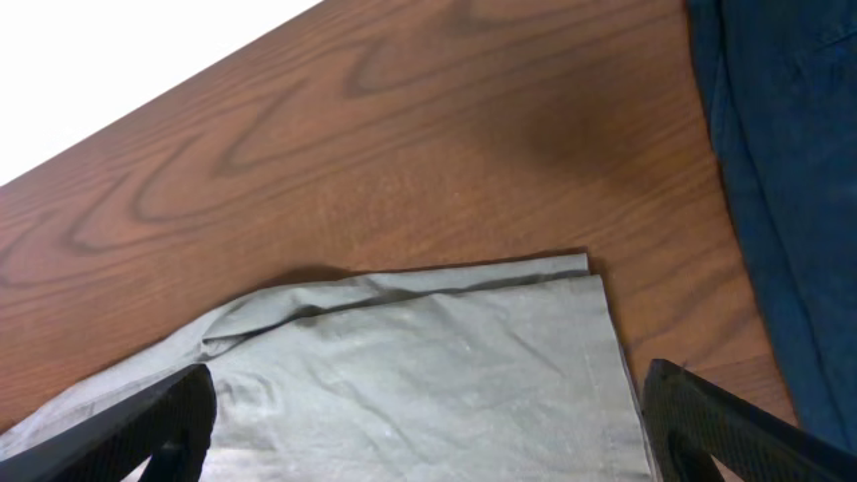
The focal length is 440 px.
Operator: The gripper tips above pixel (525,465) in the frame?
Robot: yes
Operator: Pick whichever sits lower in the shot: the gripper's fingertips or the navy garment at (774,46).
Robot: the gripper's fingertips
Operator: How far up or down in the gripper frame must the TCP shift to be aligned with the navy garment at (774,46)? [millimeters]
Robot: up 70
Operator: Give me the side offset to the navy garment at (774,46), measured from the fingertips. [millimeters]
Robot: right 190
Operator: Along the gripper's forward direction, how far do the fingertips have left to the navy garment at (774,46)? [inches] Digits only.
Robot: 7.4
